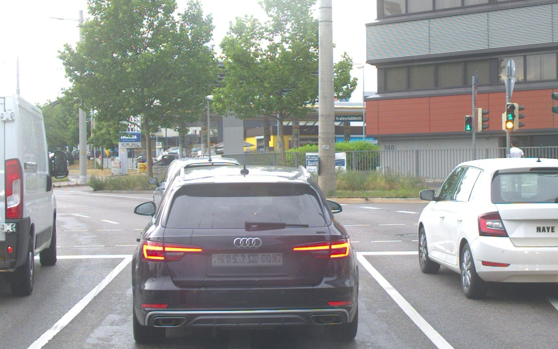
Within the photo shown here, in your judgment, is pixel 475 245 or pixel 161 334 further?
pixel 475 245

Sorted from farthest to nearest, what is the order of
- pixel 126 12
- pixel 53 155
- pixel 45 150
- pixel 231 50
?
pixel 126 12 > pixel 231 50 > pixel 53 155 > pixel 45 150

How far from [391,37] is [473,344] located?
52.3 m

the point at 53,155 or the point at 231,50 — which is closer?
the point at 53,155

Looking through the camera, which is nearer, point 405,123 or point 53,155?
point 53,155

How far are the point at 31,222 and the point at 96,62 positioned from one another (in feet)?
144

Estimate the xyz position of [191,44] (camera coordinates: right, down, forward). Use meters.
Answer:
(-4.11, -6.05, 53.46)

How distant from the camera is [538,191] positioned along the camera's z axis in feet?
36.5

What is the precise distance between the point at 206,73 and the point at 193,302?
44.4 m

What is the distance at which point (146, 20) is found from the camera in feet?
173

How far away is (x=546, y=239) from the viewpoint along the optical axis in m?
11.1

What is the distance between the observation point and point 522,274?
11065mm

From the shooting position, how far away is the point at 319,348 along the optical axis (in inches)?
343

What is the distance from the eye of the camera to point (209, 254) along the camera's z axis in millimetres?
8056

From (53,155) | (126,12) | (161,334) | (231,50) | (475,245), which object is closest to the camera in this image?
(161,334)

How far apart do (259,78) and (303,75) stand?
2.03m

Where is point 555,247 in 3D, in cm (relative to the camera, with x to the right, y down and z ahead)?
(270, 71, 1110)

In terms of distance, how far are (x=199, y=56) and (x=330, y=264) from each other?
46.0 m

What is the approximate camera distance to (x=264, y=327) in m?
8.04

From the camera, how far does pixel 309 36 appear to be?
45422 millimetres

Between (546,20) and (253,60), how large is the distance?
1636cm

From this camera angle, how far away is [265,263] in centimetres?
813

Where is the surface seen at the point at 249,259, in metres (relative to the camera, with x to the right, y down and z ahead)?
(-0.21, 0.60, 8.11)
